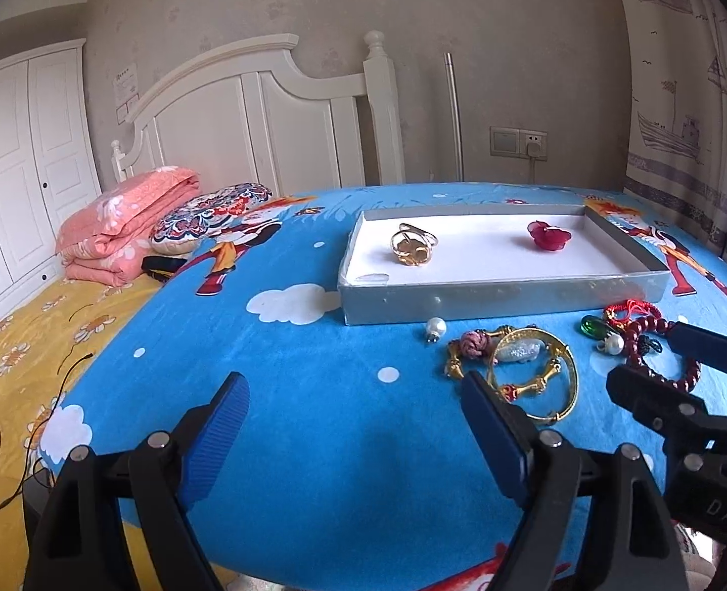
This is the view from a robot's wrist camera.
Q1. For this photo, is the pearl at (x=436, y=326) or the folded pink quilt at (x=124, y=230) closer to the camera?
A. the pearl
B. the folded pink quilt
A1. A

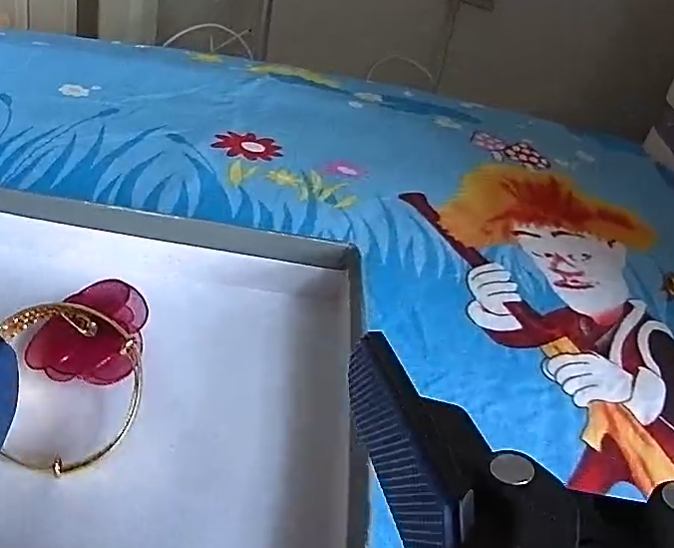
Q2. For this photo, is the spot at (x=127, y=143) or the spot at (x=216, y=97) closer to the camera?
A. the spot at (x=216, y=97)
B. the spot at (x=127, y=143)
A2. B

